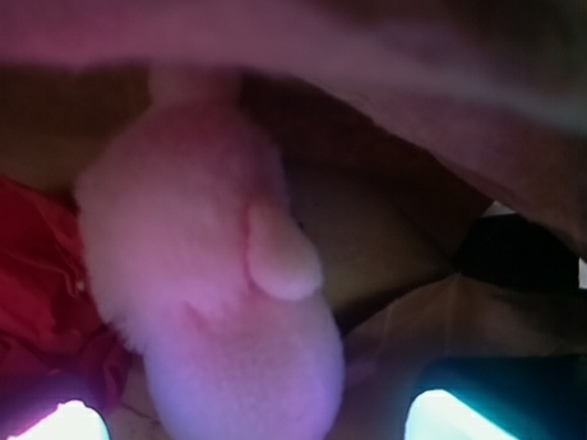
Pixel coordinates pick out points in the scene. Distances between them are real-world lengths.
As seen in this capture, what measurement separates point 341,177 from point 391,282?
2.8cm

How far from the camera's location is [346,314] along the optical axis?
0.10 m

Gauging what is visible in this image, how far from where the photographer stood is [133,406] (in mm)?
107

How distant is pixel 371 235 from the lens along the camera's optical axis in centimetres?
10.4

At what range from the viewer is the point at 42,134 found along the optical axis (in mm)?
100

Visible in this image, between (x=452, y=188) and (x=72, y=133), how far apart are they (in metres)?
0.09

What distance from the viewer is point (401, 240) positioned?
0.10m

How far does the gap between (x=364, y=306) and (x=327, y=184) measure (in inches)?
1.24

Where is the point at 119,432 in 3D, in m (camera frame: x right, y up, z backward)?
(-0.047, -0.059, -0.107)

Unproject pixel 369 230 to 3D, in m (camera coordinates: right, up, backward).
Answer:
(0.018, -0.002, -0.104)

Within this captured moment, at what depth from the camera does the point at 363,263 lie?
0.10 meters

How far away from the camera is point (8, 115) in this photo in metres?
0.10

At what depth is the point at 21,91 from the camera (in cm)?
9.6

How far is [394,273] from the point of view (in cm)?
10.4

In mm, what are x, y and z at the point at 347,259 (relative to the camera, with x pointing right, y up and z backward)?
(13, -10, -104)

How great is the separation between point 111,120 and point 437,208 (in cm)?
8.0
